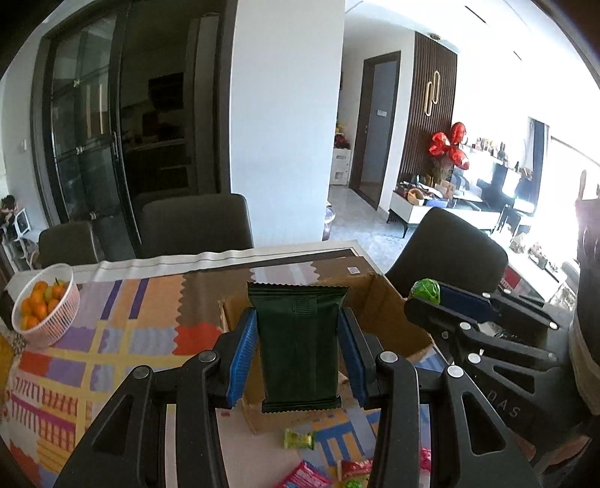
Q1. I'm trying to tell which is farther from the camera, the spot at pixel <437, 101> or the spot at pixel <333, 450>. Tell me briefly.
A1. The spot at pixel <437, 101> is deeper.

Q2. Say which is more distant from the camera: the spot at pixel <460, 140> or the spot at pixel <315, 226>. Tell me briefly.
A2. I'd go with the spot at pixel <460, 140>.

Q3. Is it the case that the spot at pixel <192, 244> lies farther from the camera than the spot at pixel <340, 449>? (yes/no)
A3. Yes.

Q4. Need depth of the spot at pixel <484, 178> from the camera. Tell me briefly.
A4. Its depth is about 259 centimetres.

